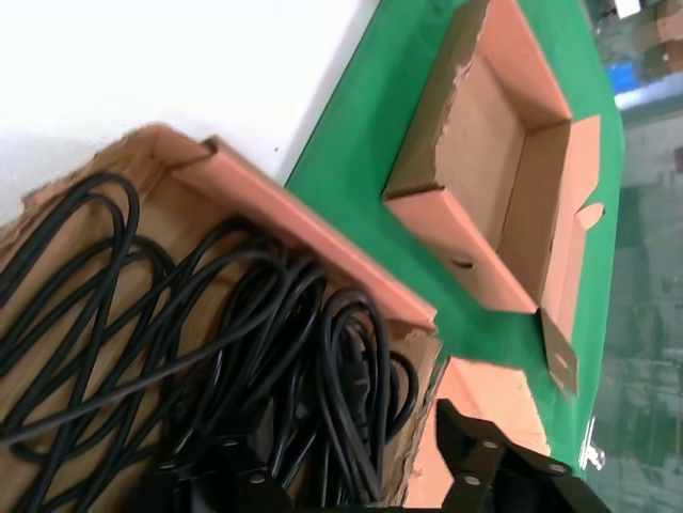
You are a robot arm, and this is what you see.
How far does the camera sit from the spot at pixel (128, 406)? Roughly is fine.
Answer:
It's 18 cm away.
How much farther than the spot at pixel (220, 59) is the spot at pixel (658, 271) from the camera? Roughly is fine.
Answer:
Roughly 357 cm.
Which is the more faraway one, the spot at pixel (428, 123) or the spot at pixel (210, 20)?
Answer:
The spot at pixel (428, 123) is the more distant one.
Find the distance between the spot at pixel (634, 128) and the camera. Roughly is fine.
Answer:
The depth is 394 cm.
the depth at the spot at pixel (425, 348)? Roughly is fine.
Answer:
About 29 cm from the camera.
Checking: how far is the spot at pixel (425, 348) from the spot at pixel (428, 123)? Roughly is fine.
Answer:
Somewhere around 17 cm.
